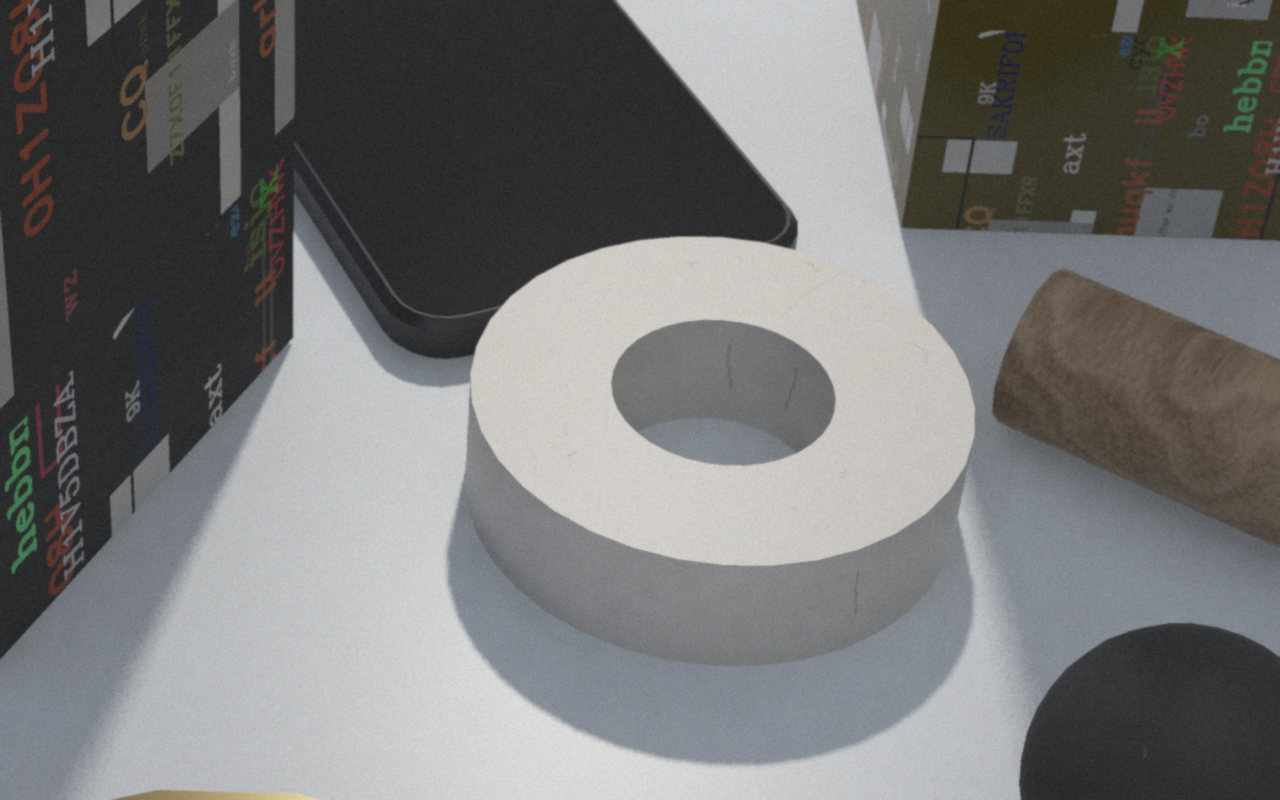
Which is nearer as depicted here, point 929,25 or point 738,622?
point 738,622

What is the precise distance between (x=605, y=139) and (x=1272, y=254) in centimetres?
11.1

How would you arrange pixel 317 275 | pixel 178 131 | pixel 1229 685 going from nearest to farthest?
1. pixel 1229 685
2. pixel 178 131
3. pixel 317 275

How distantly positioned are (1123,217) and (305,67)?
137 mm

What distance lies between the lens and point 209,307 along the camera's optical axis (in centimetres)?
41.7

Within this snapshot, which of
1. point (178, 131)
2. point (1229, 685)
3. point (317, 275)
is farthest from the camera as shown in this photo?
point (317, 275)

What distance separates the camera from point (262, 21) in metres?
0.40

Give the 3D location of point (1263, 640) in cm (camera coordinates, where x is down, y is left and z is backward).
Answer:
(3.4, -8.8, -41.6)

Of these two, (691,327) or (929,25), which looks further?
(929,25)

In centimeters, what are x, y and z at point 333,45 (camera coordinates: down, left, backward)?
(-6.0, 5.1, -49.6)

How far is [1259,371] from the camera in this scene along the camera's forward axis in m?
0.42

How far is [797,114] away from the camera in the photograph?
50.6 centimetres

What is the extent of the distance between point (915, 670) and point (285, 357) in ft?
0.36

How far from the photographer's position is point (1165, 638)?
360mm

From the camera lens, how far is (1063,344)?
42.7 cm

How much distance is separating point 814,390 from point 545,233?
57 millimetres

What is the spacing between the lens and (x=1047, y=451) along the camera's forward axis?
44.3cm

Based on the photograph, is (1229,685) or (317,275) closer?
(1229,685)

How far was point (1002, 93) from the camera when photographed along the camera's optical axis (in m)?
0.47

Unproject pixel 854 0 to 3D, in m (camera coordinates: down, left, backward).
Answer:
(-0.072, -0.039, -0.535)

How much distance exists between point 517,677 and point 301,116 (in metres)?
0.12

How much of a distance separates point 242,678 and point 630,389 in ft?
0.24

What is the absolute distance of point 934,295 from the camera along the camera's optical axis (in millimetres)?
470
